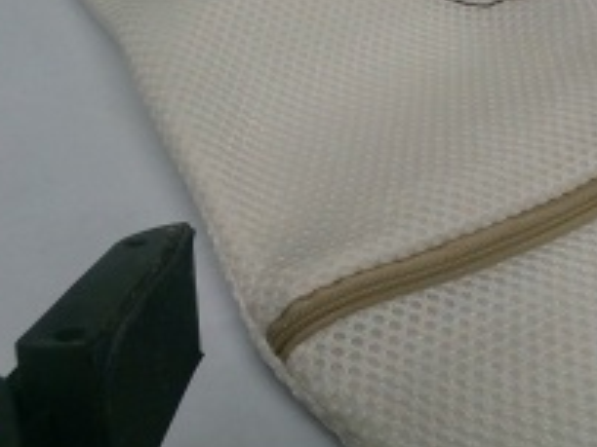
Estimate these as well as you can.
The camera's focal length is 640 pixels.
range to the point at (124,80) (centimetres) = 23.7
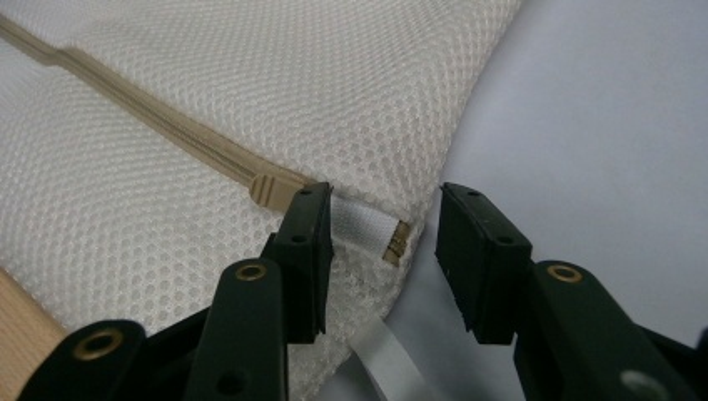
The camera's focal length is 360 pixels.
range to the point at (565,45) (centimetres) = 16.6
